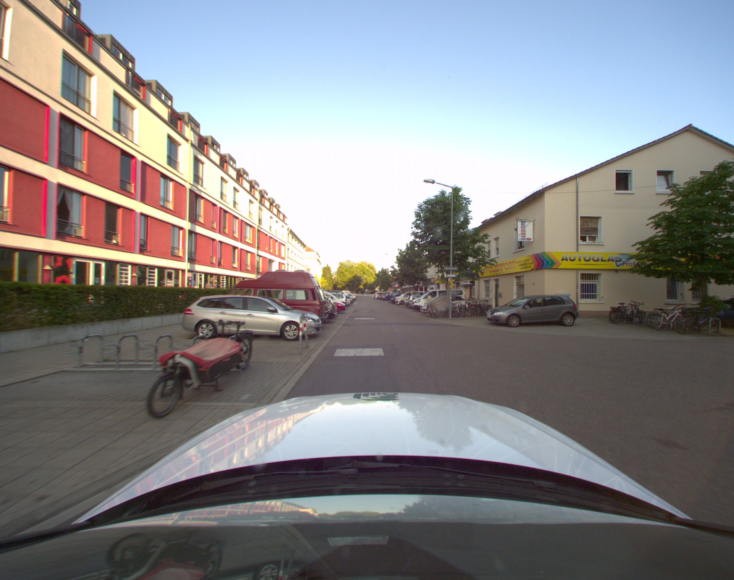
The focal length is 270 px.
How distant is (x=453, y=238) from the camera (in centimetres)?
1943

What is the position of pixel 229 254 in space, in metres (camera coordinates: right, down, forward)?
(-15.98, -3.75, 30.70)

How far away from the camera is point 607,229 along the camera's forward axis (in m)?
17.0

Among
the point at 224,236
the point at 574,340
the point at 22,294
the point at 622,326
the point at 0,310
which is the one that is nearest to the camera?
the point at 0,310

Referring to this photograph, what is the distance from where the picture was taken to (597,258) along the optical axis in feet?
55.1

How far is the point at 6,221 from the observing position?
1185cm

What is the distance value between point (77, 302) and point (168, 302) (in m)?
3.75

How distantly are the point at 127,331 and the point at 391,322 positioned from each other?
11.2m

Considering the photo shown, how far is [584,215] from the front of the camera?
16967mm

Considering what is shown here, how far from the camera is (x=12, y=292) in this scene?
22.0 feet

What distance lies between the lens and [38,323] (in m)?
7.51

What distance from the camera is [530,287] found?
1840 centimetres

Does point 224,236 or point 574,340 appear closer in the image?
point 574,340

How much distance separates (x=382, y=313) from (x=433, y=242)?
695 cm

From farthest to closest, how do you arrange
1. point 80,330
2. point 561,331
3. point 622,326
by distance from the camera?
1. point 622,326
2. point 561,331
3. point 80,330

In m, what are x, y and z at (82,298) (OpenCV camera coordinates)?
(-8.85, 0.30, 8.39)

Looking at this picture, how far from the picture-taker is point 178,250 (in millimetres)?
22626

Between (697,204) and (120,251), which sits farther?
(120,251)

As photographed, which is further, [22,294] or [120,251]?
[120,251]

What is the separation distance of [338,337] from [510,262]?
53.5 feet

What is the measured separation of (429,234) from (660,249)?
1230 centimetres

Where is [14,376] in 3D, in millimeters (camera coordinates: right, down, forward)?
(-6390, 1552, 4900)

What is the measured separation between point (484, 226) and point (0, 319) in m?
27.3
